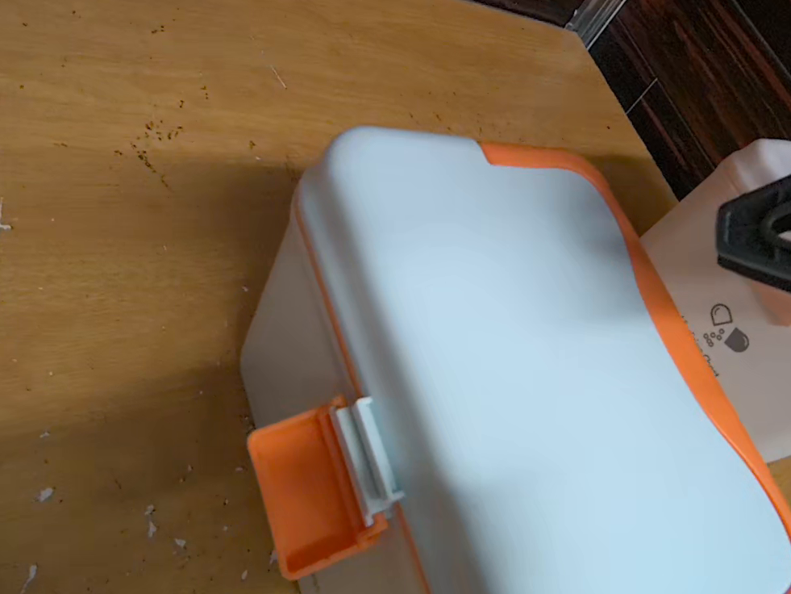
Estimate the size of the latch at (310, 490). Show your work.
True span ≈ 3.5 cm
Opposite edges: (264, 506), (391, 464)
Apparent span = √((391 − 264)² + (506 − 464)²) = 134 px
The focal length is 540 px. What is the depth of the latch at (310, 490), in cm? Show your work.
Distance from the camera = focal length × true span ÷ apparent span = 540 × 3.5 ÷ 134 = 14.1 cm
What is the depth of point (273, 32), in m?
0.434
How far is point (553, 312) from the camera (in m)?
0.189
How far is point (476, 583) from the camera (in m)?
0.137
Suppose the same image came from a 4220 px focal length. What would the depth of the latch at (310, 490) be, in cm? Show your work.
Distance from the camera = focal length × true span ÷ apparent span = 4220 × 3.5 ÷ 134 = 110.2 cm
